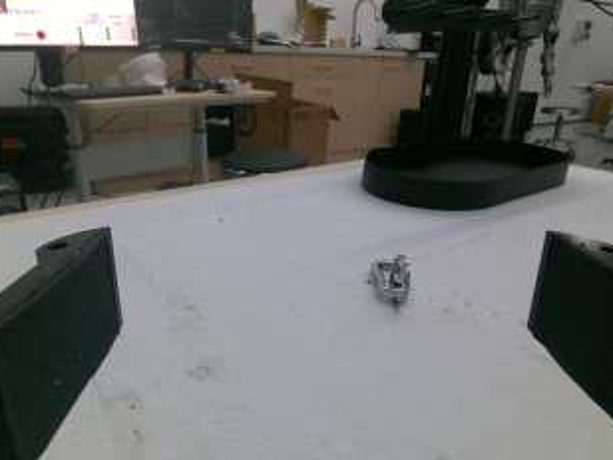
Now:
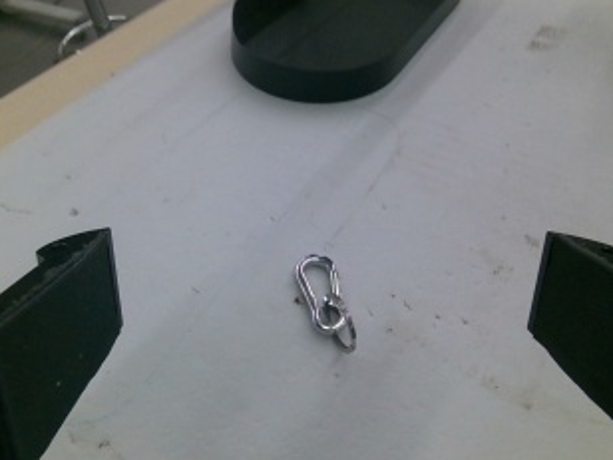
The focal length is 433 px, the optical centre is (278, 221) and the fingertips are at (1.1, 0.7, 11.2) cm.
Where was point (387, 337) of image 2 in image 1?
[442, 314]
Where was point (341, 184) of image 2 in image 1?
[427, 242]
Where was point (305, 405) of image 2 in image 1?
[355, 328]
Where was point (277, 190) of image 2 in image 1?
[373, 236]
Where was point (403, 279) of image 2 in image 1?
[467, 290]
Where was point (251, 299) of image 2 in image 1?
[332, 274]
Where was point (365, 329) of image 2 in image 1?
[423, 306]
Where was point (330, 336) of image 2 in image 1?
[390, 301]
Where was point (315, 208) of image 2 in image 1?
[401, 247]
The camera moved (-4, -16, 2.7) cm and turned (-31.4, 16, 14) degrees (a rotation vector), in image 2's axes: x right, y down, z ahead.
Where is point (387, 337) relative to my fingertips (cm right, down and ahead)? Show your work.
In image 1: (442, 314)
Lens distortion: small
With the camera's turn undone = (442, 314) rotated by (31.4, -16, -14) degrees = (305, 44)
Shift in y = 44 − 337 = -293 px
Pixels from centre = 44 − 221 = -177 px
Depth = (focal length × move down − pixels from centre × move ahead) ÷ shift = (433 × (-16) − (-177) × 2.7) ÷ (-293) = (-6928 − (-477.9)) ÷ (-293) = -6450.1 ÷ (-293) = 22.0 cm
Right of the camera = (x − centre x) × depth ÷ focal length = (387 − 278) × 22.0 ÷ 433 = 5.5 cm
Down from the camera = (y − centre y) × depth ÷ focal length = (337 − 221) × 22.0 ÷ 433 = 5.9 cm
From the fingertips = (right, down, depth) − fingertips = (5.5, 5.9, 22.0) − (1.1, 0.7, 11.2) = (4.4, 5.2, 10.8) cm
Would closing now pinch that exact spot? no
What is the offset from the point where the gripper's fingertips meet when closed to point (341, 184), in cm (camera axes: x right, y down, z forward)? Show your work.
In image 1: (427, 242)
Lens distortion: small
With the camera's turn undone = (427, 242) rotated by (31.4, -16, -14) degrees = (280, -35)
Shift in y = -35 − 184 = -219 px
Pixels from centre = -35 − 221 = -256 px
Depth = (focal length × move down − pixels from centre × move ahead) ÷ shift = (433 × (-16) − (-256) × 2.7) ÷ (-219) = (-6928 − (-691.2)) ÷ (-219) = -6236.8 ÷ (-219) = 28.5 cm
Right of the camera = (x − centre x) × depth ÷ focal length = (341 − 278) × 28.5 ÷ 433 = 4.1 cm
Down from the camera = (y − centre y) × depth ÷ focal length = (184 − 221) × 28.5 ÷ 433 = -2.4 cm
From the fingertips = (right, down, depth) − fingertips = (4.1, -2.4, 28.5) − (1.1, 0.7, 11.2) = (3.0, -3.1, 17.3) cm
Would closing now pinch that exact spot? no
